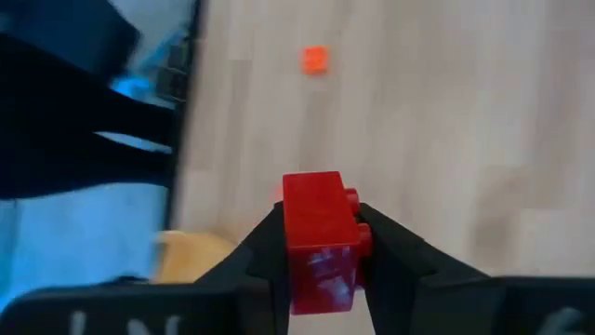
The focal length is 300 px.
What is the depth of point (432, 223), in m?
0.384
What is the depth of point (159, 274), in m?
0.446
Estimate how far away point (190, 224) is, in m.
0.481
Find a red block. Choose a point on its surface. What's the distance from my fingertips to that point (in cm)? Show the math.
Where the fingertips would meet: pixel (323, 219), depth: about 10.9 cm
Red block: pixel (320, 236), depth: about 8.2 cm
Forward = object depth - fingertip depth = 8.2 - 10.9 = -2.7 cm
Right of the fingertips: about -0.4 cm
Down from the fingertips: about 0.0 cm
Distance = sqrt(forward^2 + right^2 + down^2) = sqrt((-2.7)^2 + (-0.4)^2 + 0.0^2) = 2.7 cm
